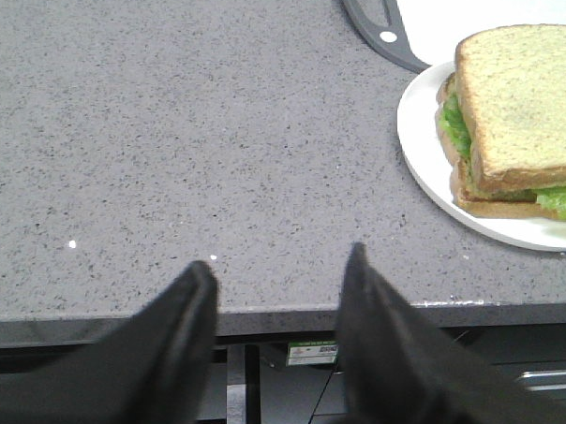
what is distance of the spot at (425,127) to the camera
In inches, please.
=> 14.1in
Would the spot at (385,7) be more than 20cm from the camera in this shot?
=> Yes
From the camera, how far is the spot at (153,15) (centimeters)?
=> 43.1cm
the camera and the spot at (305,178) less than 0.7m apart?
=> Yes
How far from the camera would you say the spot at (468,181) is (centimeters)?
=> 30.7cm
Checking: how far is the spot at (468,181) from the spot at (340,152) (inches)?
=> 3.6in
